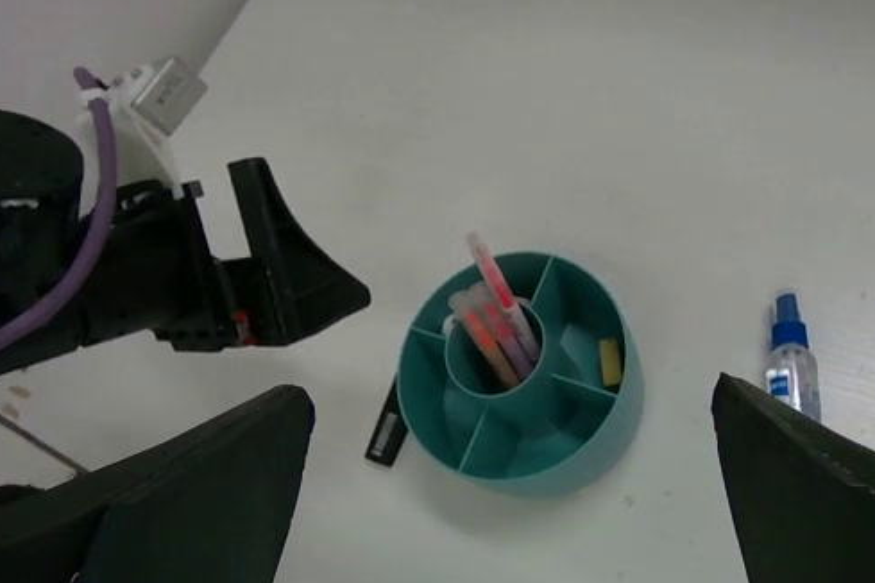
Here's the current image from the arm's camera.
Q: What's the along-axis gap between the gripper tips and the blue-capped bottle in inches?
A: 7.0 inches forward.
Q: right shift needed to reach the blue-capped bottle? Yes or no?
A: Yes
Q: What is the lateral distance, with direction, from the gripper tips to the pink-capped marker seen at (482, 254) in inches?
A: Maybe 0.9 inches to the left.
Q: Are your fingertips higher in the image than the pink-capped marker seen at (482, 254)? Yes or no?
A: No.
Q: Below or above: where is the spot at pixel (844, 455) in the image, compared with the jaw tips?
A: The spot at pixel (844, 455) appears below the jaw tips in the image.
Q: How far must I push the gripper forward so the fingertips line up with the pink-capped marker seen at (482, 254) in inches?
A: 7.6 inches ahead.
